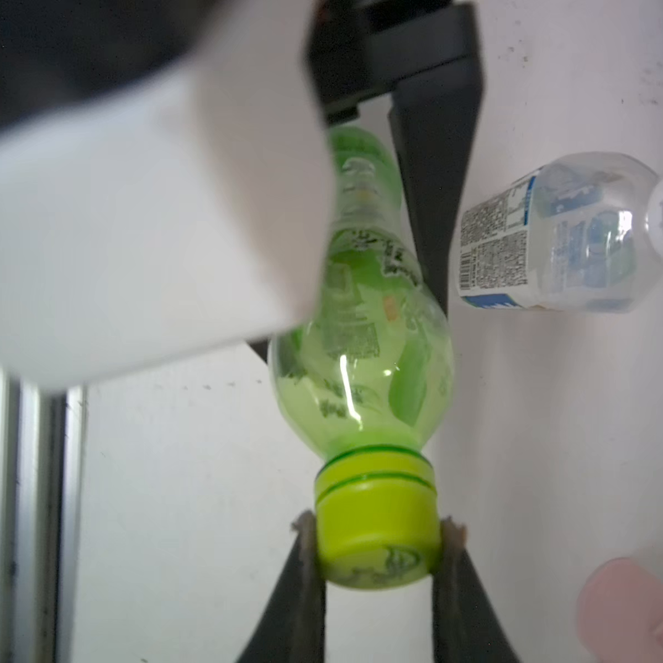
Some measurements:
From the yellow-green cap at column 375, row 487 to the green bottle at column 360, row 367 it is 2.7 centimeters.
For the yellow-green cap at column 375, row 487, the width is 2.8 centimeters.
